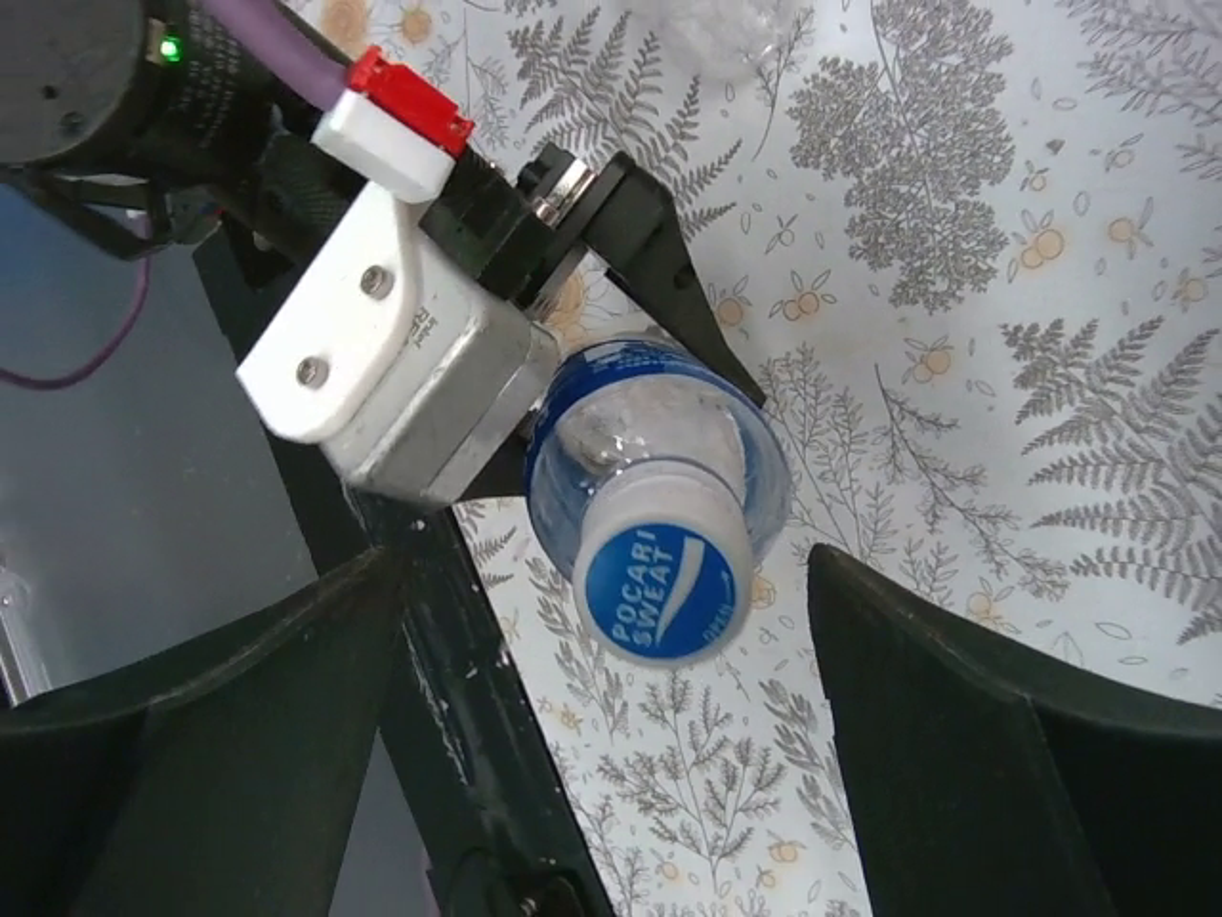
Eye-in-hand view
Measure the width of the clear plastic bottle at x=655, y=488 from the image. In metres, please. 0.057
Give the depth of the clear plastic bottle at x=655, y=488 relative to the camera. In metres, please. 0.125
